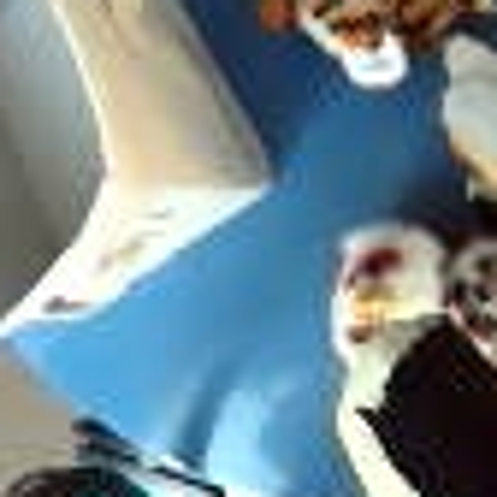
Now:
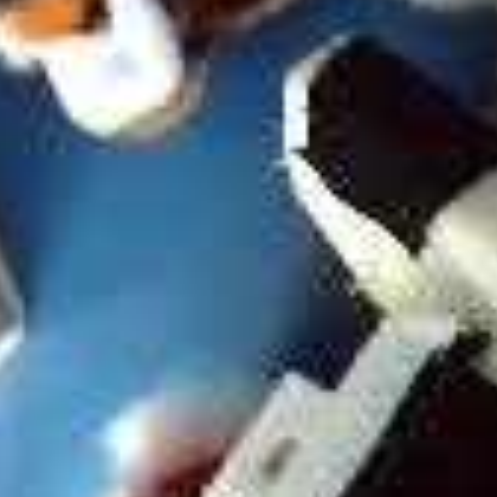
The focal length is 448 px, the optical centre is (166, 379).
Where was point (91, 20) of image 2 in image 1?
[371, 45]
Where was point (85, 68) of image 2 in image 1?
[363, 60]
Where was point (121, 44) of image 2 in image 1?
[383, 56]
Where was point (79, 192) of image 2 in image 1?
[318, 113]
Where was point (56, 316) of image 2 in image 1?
[293, 177]
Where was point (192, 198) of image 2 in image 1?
[380, 120]
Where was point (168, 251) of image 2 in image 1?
[366, 143]
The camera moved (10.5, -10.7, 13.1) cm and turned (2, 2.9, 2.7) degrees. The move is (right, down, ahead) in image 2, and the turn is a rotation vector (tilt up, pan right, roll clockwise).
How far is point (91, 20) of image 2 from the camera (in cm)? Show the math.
Same point in image 1: (371, 45)
Lens distortion: too large to triangulate
Estimated depth ≈ 6.7 cm
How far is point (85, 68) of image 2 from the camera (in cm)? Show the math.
Same point in image 1: (363, 60)
Lens distortion: too large to triangulate
Estimated depth ≈ 7.5 cm
